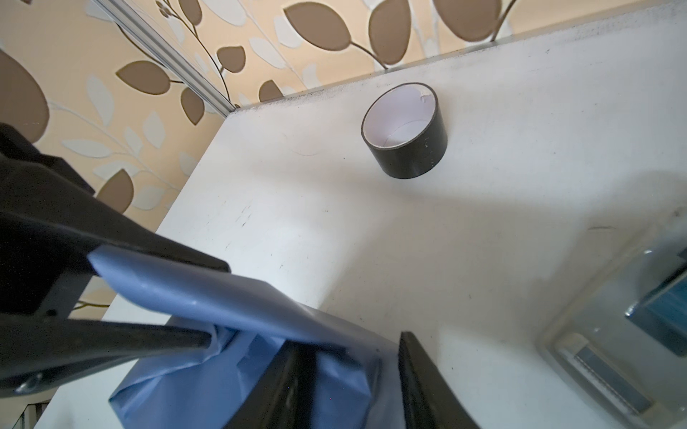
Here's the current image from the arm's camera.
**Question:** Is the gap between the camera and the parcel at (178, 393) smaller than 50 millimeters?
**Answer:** No

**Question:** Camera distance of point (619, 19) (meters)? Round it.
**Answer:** 0.23 meters

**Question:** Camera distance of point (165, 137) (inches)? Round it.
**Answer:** 24 inches

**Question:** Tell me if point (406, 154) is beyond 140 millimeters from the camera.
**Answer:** Yes

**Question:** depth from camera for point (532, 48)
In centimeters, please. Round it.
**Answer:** 26 centimeters

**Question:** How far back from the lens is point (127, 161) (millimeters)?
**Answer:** 558 millimeters

